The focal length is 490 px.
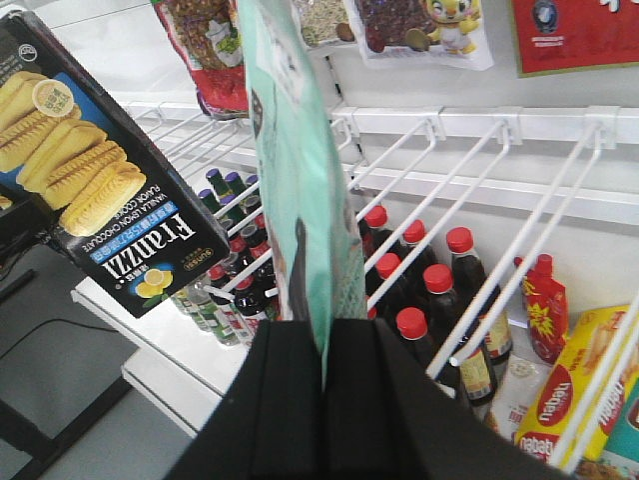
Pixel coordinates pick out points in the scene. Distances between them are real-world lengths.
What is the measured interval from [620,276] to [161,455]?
4.262 ft

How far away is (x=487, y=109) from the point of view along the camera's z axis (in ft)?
1.735

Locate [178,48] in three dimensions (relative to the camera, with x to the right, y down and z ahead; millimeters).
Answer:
(-194, -239, 656)

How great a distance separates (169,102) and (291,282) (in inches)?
37.06

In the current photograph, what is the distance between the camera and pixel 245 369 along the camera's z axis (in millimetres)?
91

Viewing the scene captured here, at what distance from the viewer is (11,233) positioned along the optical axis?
30.8 centimetres

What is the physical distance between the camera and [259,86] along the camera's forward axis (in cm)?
12.5

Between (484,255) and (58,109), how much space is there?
58.2 cm

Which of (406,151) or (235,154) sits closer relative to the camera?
(406,151)

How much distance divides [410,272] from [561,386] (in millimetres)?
219

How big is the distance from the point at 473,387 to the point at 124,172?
0.522 m

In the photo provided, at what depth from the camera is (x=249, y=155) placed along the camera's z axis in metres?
0.860

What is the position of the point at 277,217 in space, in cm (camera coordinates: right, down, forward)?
(-1.2, -0.2, 12.6)

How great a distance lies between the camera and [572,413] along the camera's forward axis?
530 millimetres

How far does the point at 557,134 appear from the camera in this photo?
48.6 centimetres

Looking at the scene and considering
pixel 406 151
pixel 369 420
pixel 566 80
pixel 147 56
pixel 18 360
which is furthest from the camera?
pixel 18 360

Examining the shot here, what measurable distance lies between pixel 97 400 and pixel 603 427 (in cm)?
160.1

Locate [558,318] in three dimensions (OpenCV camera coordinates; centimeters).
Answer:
(29.6, 11.6, 62.1)

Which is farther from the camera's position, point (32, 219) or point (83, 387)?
point (83, 387)

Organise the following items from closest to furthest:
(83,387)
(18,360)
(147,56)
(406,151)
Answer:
(406,151)
(147,56)
(83,387)
(18,360)

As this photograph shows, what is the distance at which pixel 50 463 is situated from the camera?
5.046ft

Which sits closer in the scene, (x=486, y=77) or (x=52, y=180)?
(x=52, y=180)

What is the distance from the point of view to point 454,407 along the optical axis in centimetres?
7.7
